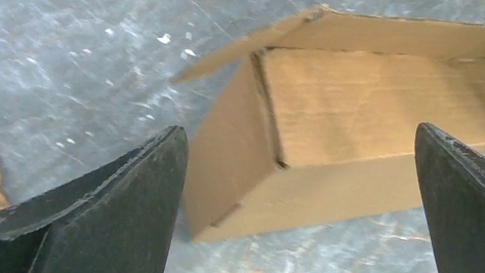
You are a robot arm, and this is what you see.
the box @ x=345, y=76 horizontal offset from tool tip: Right 22 mm
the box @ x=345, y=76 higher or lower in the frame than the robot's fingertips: Higher
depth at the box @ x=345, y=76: 224 mm
